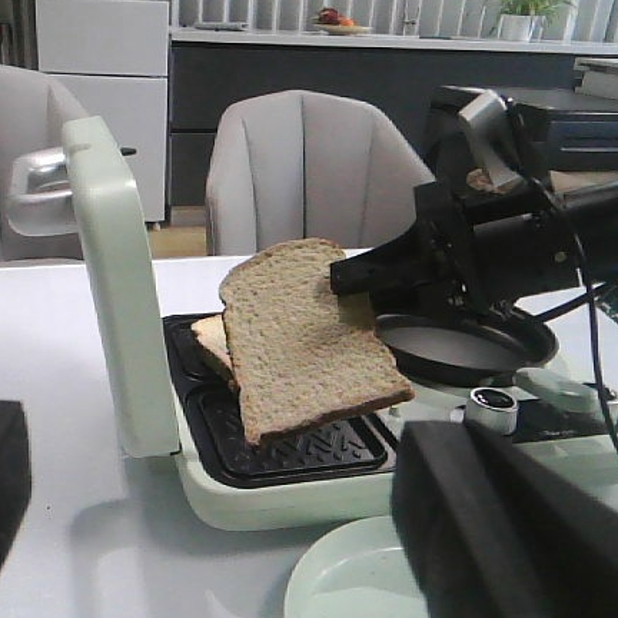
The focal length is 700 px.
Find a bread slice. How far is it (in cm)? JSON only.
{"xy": [311, 361], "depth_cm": 43.2}
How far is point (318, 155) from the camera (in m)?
1.455
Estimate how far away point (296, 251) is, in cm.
49.9
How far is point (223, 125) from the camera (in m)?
1.406
